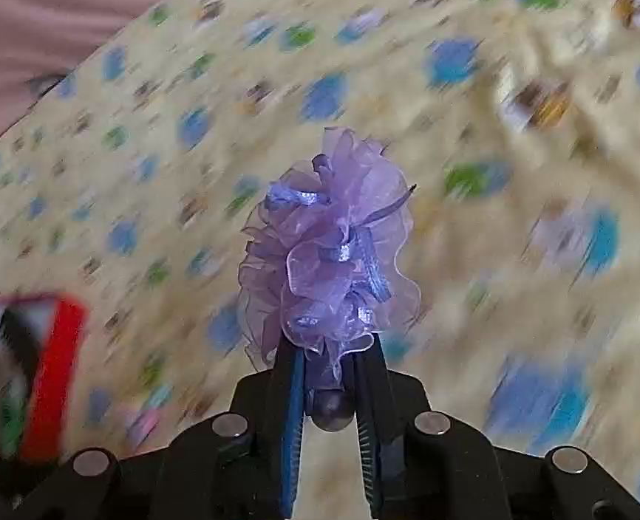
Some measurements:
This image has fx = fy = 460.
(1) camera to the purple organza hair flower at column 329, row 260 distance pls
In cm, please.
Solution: 10.6 centimeters.
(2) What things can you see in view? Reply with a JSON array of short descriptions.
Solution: ["purple ruffled fabric accessory with ribbons", "black gripper jaws", "cream cloth with colourful pattern", "red-edged object", "pink surface"]
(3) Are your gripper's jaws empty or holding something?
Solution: Holding something
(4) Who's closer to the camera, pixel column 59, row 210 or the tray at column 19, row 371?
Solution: The tray at column 19, row 371.
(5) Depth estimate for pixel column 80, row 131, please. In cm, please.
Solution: 39.1 centimeters.
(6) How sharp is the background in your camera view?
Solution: The background is blurry, with the patterned cloth looking smeared.
